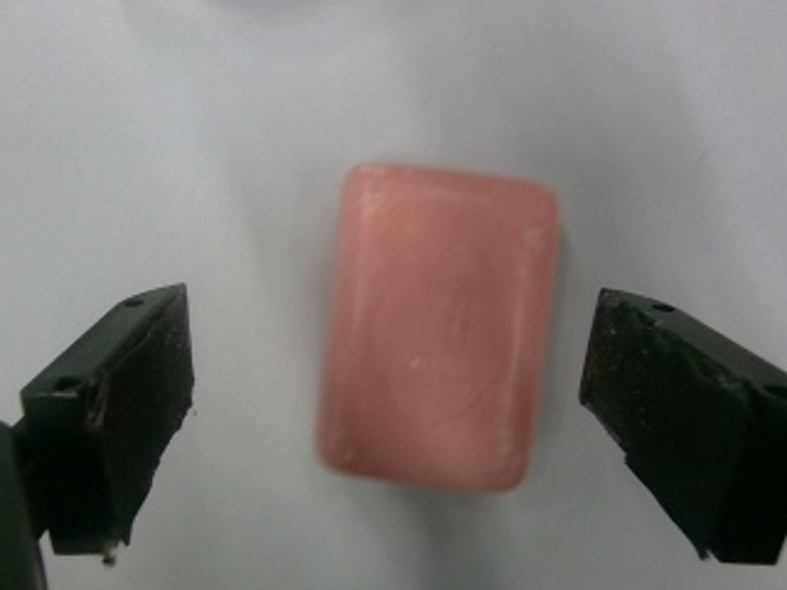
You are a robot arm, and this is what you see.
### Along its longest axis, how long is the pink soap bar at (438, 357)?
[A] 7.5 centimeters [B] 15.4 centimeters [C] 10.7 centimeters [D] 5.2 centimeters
A

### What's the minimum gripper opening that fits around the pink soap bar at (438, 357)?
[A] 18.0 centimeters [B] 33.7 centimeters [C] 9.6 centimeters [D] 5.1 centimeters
D

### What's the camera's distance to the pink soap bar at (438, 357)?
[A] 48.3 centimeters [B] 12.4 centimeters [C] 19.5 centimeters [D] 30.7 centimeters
B

